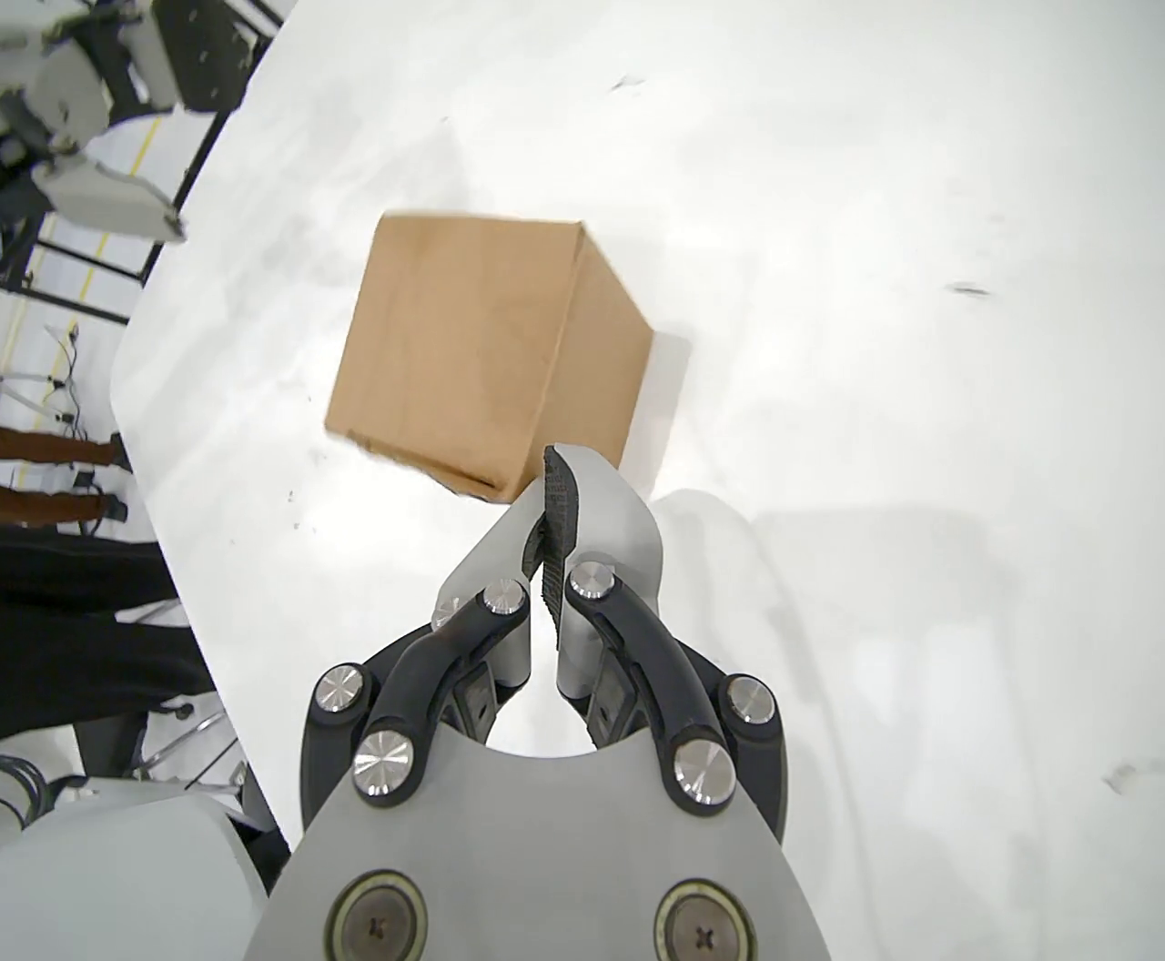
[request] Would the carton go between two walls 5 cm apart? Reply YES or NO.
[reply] NO.
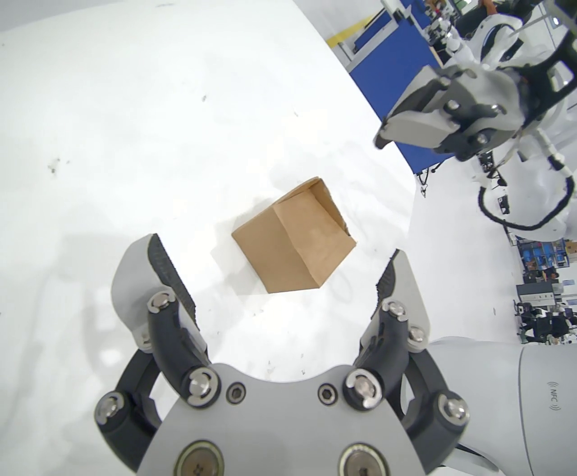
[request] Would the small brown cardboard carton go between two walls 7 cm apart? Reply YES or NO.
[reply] NO.
